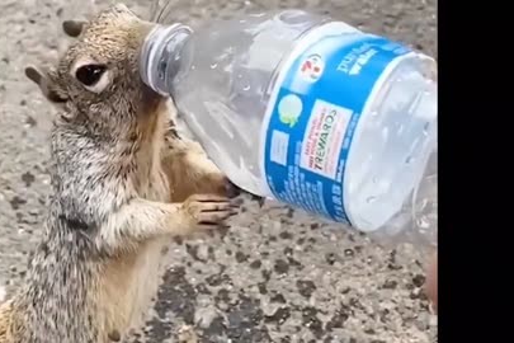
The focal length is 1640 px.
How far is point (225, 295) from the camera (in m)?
0.793
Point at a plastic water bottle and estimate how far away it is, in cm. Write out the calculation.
Position in the image: (310, 114)
Endpoints: (147, 36), (434, 178)
Apparent size = √((434 − 147)² + (178 − 36)²) = 320 px
Real size ≈ 13.2 cm
Distance = focal length × real size ÷ apparent size = 1640 × 13.2 ÷ 320 = 67.7 cm
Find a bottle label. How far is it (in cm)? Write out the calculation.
Position in the image: (321, 113)
Endpoints: (291, 202), (352, 27)
Apparent size = √((352 − 291)² + (202 − 27)²) = 185 px
Real size ≈ 7.4 cm
Distance = focal length × real size ÷ apparent size = 1640 × 7.4 ÷ 185 = 65.6 cm
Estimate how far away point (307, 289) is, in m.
0.792
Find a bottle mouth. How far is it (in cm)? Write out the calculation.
Position in the image: (158, 55)
Endpoints: (150, 87), (166, 26)
Apparent size = √((166 − 150)² + (87 − 26)²) = 63 px
Real size ≈ 2.8 cm
Distance = focal length × real size ÷ apparent size = 1640 × 2.8 ÷ 63 = 72.9 cm
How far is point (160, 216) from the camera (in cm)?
75.5
